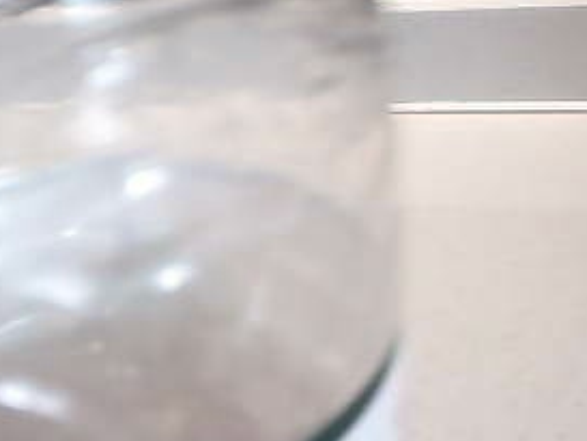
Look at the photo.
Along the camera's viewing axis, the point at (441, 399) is 28.2 cm out.
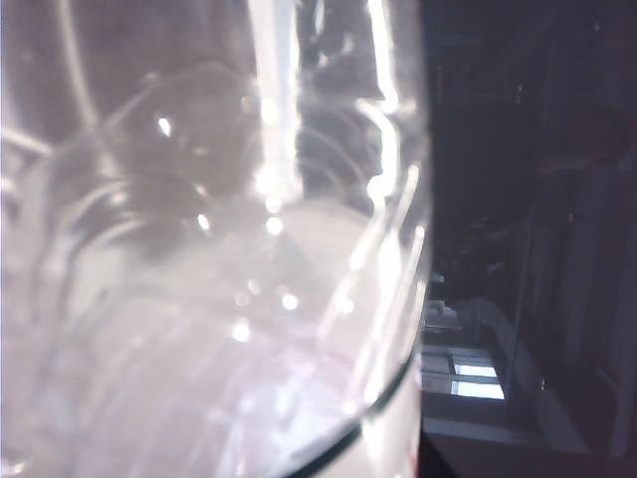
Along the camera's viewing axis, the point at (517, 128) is 40.8 cm out.
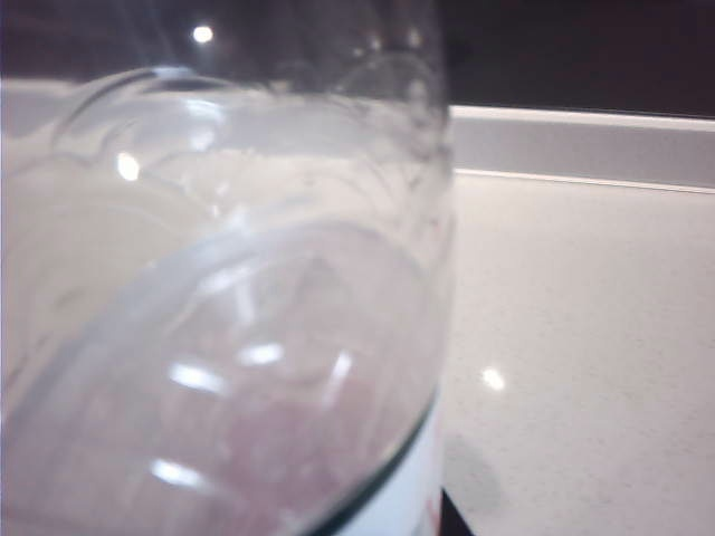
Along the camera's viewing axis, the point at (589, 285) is 32.9 cm out.
